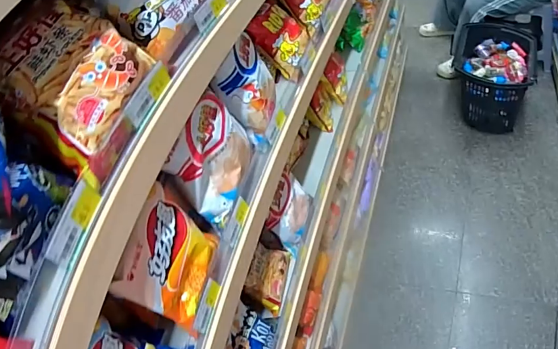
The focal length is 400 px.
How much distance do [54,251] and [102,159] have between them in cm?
10.5

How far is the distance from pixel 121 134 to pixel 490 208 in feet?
5.12

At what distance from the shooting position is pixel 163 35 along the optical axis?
0.47m

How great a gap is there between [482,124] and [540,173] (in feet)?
1.17

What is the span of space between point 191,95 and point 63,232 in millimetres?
228

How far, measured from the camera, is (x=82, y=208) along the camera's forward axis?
1.171ft

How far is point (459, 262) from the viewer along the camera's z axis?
56.52 inches

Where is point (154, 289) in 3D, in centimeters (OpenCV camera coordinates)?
(-16.1, 13.7, 47.7)

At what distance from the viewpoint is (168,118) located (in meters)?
0.45

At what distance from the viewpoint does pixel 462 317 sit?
1311 millimetres

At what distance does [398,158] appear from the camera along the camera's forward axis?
186.7 centimetres

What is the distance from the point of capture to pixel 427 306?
1.38 metres

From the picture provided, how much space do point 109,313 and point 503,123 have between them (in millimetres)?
1762

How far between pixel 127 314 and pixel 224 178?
265 mm

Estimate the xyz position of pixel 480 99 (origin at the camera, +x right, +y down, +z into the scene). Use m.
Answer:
(0.861, -0.359, 1.593)

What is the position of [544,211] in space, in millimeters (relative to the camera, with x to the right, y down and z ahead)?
(1121, 122, 1443)

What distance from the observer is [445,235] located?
1523 millimetres

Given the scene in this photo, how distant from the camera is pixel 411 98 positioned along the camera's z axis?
206.7 centimetres
